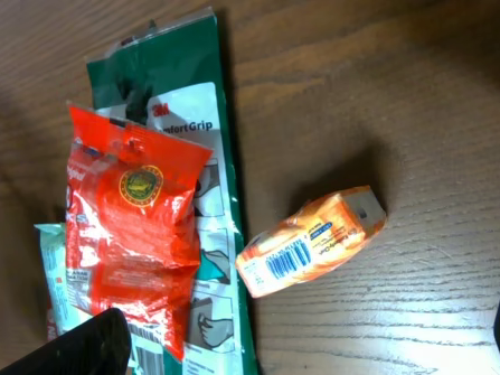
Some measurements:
- Would the long dark green pouch have to move leftward in the picture to reach its centre?
- no
- Suppose a robot drags the long dark green pouch a little to the right. Relative to the image, is that away from the centre or toward the centre?
- toward the centre
- In a NumPy image array indexed as img[row, col] with row 0 at the top, is the row index of the long dark green pouch larger than that of the packet seen at column 292, row 253?
- no
